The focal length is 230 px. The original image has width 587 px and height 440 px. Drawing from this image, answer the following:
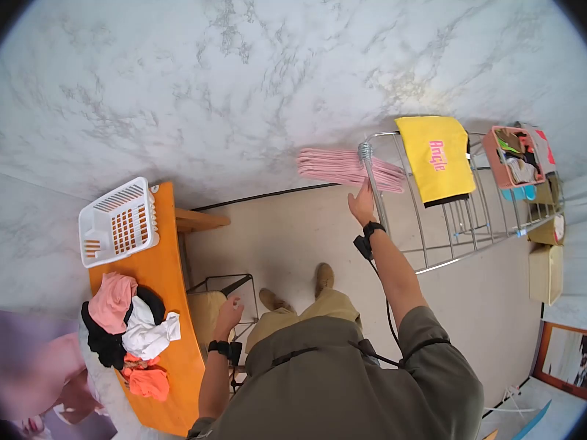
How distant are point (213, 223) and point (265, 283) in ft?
1.642

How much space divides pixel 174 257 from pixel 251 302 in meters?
0.747

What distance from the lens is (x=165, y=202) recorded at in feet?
2.411

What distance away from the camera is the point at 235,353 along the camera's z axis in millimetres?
497

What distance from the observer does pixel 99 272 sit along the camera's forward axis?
692 millimetres

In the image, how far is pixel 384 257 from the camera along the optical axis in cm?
45.0

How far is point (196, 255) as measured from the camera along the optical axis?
4.489ft

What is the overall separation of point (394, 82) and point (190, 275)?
1.406 m

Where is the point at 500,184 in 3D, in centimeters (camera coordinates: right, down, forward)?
(80.3, -14.7, 59.0)

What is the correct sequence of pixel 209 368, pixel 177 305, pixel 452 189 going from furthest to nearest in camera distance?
pixel 177 305
pixel 452 189
pixel 209 368

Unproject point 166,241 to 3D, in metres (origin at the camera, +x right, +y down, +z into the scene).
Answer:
(-0.455, 0.074, 0.714)

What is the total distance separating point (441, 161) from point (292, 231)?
983 millimetres

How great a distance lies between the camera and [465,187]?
23.23 inches

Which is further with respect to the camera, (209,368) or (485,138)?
(485,138)

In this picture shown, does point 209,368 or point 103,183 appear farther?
point 103,183

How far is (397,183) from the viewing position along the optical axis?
776 mm

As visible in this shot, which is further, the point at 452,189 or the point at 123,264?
the point at 123,264

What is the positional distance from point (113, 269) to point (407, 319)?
3.311 ft

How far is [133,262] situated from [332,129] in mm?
903

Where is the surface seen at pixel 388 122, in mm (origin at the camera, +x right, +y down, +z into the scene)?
(351, -365, 732)

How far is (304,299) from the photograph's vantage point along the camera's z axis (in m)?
1.401

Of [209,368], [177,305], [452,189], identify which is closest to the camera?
[209,368]

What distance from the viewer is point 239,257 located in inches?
55.45
